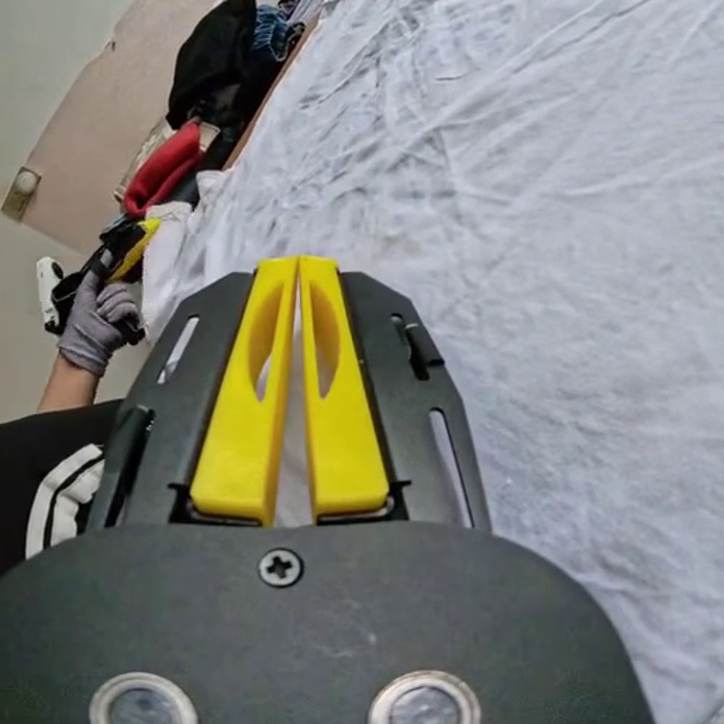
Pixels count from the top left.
[INFO] camera proximity the spot at column 483, row 235 vs the spot at column 358, row 96: spot at column 483, row 235
[INFO] lens-to-spot at column 435, row 466 distance (cm): 7
[INFO] measured depth of the spot at column 134, row 196 (cm): 72
[INFO] the spot at column 565, row 409 depth (cm): 12
[INFO] the spot at column 603, row 414 z distance from camera (cm): 11
